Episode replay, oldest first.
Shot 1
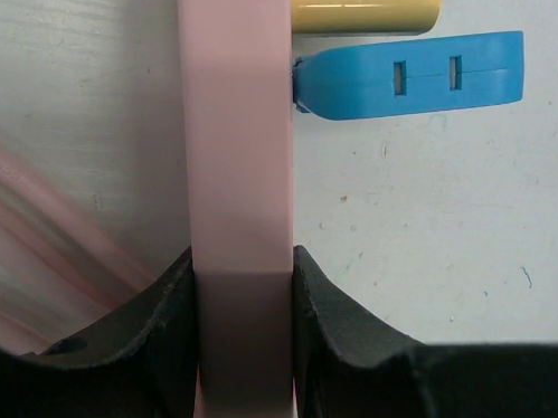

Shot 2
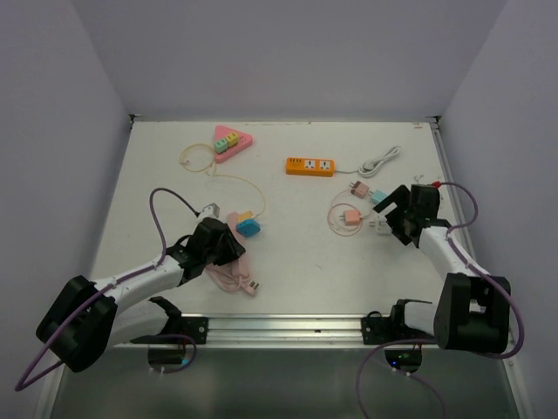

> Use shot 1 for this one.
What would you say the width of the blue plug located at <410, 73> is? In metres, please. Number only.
0.016
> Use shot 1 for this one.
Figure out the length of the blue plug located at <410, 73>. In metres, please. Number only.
0.054
